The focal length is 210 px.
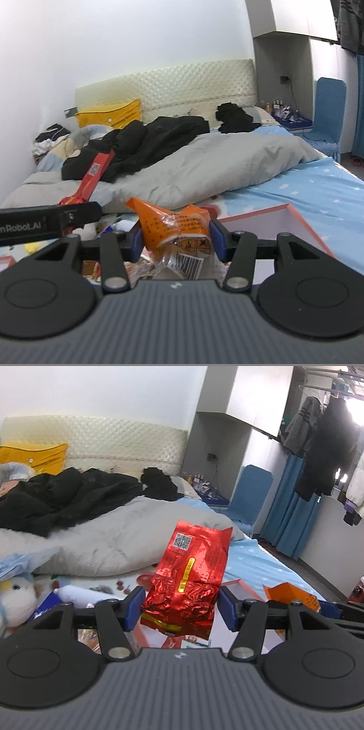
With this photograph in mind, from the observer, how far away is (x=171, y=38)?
165.3cm

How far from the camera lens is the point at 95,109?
5.812ft

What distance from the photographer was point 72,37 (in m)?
1.542

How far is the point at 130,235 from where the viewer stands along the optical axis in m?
0.103

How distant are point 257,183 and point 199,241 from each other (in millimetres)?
707

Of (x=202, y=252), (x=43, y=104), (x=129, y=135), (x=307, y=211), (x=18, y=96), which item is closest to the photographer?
(x=202, y=252)

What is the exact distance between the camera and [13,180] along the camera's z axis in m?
1.327

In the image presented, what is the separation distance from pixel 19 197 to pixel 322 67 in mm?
2432

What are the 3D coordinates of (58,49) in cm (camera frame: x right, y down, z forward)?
(-130.5, -139.6, 157.7)

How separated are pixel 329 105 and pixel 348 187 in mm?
1132

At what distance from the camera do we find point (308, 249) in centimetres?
7.2

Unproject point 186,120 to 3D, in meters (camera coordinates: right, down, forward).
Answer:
(0.025, -0.323, 1.054)

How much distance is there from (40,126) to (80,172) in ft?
5.015

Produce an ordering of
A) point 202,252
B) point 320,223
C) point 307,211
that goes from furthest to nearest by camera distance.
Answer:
point 307,211, point 320,223, point 202,252

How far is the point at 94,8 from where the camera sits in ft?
4.684

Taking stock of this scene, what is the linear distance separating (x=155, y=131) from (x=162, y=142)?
0.124 meters

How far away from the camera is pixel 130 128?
3.250ft

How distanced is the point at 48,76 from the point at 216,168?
214.1cm

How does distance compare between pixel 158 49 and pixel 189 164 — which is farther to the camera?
pixel 158 49

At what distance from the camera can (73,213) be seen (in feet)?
0.434

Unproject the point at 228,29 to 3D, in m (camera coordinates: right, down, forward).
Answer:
(0.470, -1.503, 1.620)

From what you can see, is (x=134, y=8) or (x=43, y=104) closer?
(x=134, y=8)
